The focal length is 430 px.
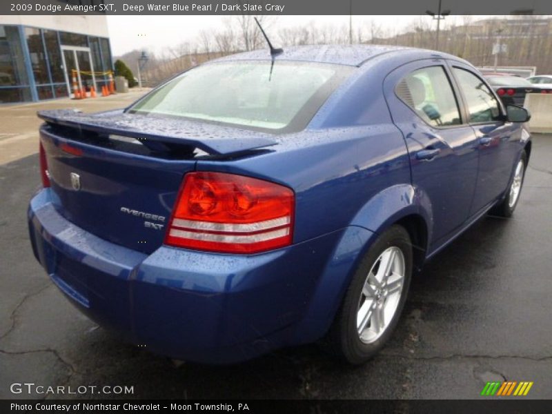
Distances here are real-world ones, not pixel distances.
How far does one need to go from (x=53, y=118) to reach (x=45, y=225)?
1.76 ft

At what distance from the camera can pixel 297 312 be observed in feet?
5.98

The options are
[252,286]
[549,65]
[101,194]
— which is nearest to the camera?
[252,286]

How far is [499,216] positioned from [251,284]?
12.7 ft

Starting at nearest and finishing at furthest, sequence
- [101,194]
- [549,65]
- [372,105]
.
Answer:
[101,194] < [372,105] < [549,65]

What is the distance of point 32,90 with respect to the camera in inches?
664

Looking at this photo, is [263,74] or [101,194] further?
[263,74]

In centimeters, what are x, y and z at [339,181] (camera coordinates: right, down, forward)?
(28, -11, 188)

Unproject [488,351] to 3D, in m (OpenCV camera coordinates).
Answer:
(1.19, 0.81, 2.44)

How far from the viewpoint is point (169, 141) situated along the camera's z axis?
163 centimetres

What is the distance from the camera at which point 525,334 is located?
8.49 feet

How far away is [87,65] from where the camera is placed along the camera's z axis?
69.3 ft

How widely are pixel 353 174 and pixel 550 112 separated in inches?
436

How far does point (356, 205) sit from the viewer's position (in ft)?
6.45

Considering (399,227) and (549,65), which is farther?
(549,65)

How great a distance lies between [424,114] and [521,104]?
38.6 feet

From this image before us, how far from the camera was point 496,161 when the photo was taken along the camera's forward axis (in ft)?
11.5

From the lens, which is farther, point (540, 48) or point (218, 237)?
point (540, 48)

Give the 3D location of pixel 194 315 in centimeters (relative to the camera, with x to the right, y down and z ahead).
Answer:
(-30, 40, 161)

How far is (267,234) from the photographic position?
5.40 feet

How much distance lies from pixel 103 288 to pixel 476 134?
2648 mm

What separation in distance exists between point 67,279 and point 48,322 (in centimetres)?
93

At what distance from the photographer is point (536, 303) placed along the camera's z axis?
9.61ft
